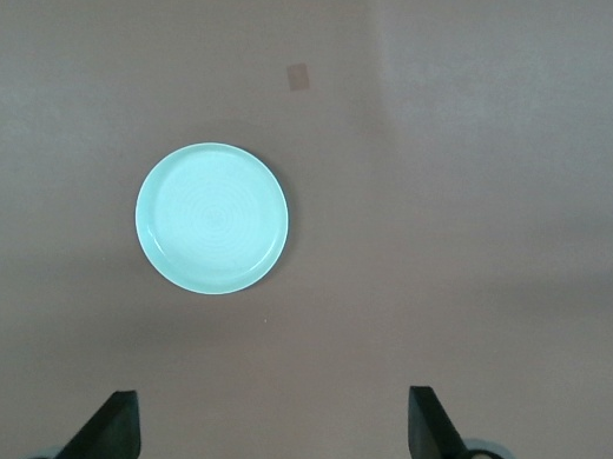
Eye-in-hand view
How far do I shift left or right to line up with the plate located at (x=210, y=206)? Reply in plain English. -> It comes to 106 mm to the left.
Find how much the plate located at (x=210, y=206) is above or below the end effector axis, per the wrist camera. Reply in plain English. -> 49 mm up in the tool frame.
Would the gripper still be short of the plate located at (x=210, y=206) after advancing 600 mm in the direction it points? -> no
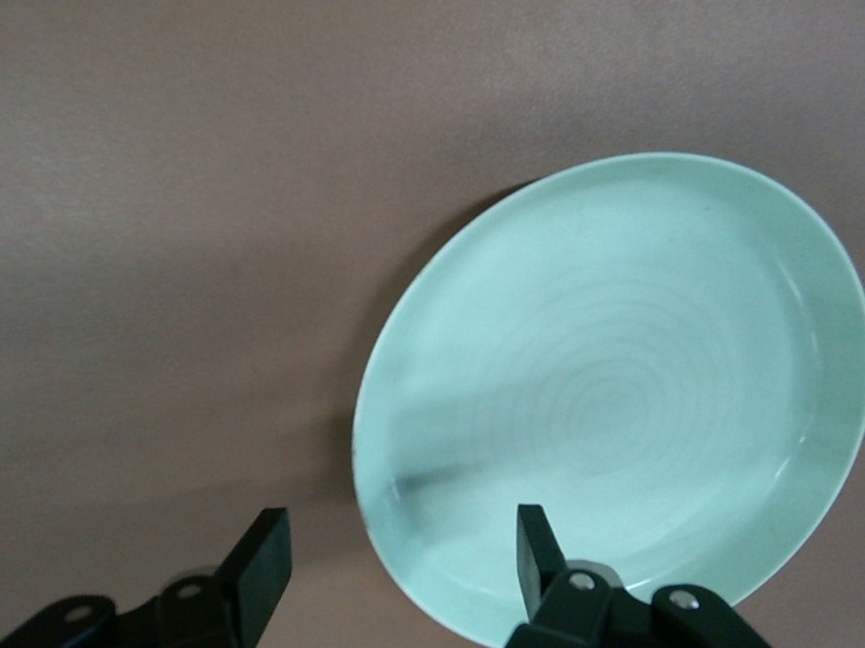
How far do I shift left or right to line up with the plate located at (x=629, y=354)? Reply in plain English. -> It comes to 76 mm to the right.
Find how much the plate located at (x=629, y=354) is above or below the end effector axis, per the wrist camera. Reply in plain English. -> 53 mm up in the tool frame.
